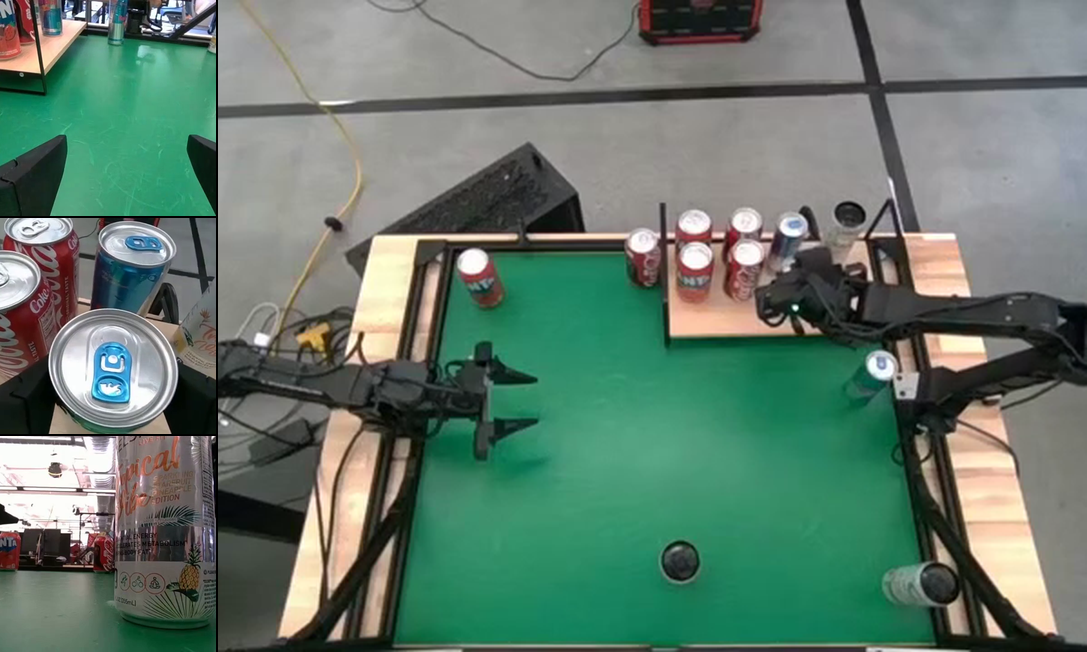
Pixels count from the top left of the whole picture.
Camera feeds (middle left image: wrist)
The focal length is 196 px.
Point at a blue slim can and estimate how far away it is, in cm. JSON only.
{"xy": [134, 266], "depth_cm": 11.8}
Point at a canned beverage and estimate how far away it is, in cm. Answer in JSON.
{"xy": [113, 367], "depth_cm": 7.9}
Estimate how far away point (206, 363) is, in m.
0.181
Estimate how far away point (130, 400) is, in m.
0.073
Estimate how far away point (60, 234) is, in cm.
15.2
